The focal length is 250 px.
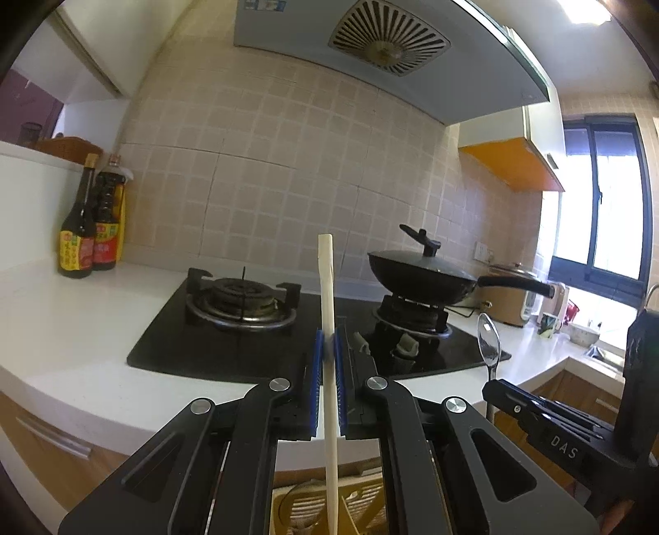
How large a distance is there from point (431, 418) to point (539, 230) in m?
1.41

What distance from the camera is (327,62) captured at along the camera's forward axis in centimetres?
64.2

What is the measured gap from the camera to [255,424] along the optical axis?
0.06 metres

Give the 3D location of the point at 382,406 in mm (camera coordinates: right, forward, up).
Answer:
(17, 73, -43)

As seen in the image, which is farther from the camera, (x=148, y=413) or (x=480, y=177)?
(x=480, y=177)

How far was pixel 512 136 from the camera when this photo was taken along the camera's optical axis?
0.64 m

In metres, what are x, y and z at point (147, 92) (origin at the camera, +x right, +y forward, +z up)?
(-0.570, 0.482, 0.565)

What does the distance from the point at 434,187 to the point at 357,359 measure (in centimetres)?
97.6

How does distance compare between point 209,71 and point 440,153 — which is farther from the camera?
point 440,153

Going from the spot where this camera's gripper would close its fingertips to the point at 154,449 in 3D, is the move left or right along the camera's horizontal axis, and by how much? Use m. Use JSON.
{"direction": "left", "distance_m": 0.050}

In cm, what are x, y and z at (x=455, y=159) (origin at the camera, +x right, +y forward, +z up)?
(54.2, 91.6, 48.6)

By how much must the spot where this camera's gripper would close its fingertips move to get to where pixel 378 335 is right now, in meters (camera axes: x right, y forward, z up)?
(0.099, 0.360, -0.091)

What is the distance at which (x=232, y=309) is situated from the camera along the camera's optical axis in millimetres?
414

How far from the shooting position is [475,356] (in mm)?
453

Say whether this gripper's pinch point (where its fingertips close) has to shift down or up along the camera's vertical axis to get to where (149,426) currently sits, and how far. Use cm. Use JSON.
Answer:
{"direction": "down", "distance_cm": 9.4}

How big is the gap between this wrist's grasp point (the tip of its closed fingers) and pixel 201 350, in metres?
0.24

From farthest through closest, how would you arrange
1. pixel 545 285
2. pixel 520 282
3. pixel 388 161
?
pixel 388 161
pixel 520 282
pixel 545 285

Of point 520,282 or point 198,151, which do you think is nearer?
point 520,282

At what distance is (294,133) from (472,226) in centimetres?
85.9

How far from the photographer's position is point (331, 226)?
79.3 centimetres

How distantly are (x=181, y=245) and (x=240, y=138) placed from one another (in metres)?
0.36

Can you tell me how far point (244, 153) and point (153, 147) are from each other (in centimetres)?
29.3

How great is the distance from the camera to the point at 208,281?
45.1cm

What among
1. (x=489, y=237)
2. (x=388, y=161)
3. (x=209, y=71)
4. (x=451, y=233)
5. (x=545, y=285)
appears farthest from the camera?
(x=489, y=237)

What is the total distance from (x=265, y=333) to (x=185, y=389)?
0.624 ft

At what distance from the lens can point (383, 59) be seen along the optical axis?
531mm

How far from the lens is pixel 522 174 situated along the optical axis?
2.885 feet
